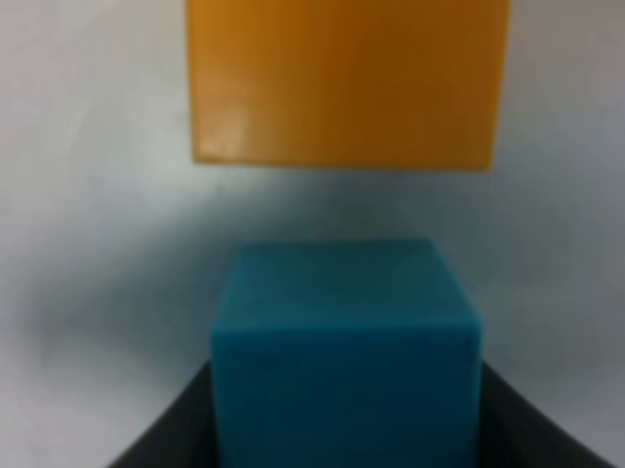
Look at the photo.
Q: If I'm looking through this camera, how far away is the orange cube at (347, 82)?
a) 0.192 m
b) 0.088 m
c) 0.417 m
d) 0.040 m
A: b
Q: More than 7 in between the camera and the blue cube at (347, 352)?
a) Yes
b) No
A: b
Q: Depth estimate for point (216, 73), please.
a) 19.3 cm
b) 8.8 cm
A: b
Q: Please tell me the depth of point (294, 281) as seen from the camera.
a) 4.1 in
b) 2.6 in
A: a
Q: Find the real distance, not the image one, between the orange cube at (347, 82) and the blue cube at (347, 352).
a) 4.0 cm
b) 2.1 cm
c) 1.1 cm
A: a
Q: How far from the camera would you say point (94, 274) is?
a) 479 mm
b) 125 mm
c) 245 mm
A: b
